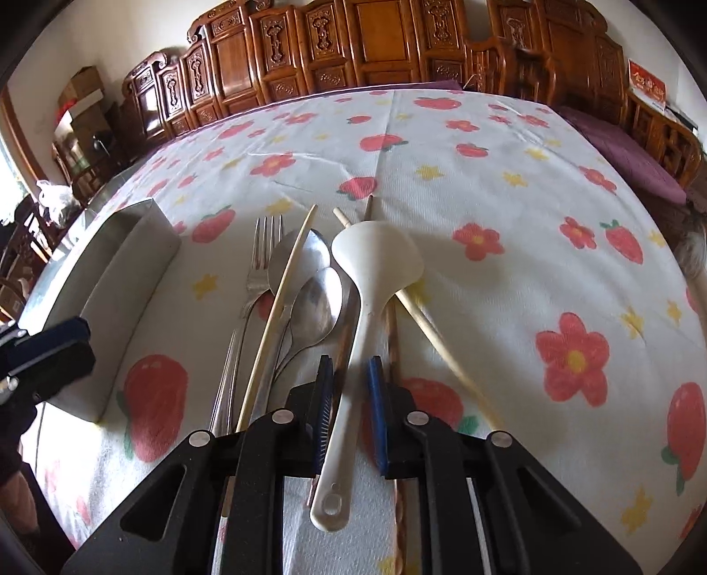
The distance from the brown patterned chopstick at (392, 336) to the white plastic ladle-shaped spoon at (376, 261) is 4.0 centimetres.
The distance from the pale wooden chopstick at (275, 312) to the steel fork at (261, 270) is 4.6 centimetres.
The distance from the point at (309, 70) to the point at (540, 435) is 132.8 centimetres.
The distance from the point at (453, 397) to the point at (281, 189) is 22.9 centimetres.
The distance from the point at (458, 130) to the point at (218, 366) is 34.8 centimetres.
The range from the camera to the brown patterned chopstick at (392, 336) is 13.9 centimetres.
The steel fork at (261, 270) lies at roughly 18.4 centimetres from the camera.
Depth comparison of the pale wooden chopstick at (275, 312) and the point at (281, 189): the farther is the point at (281, 189).
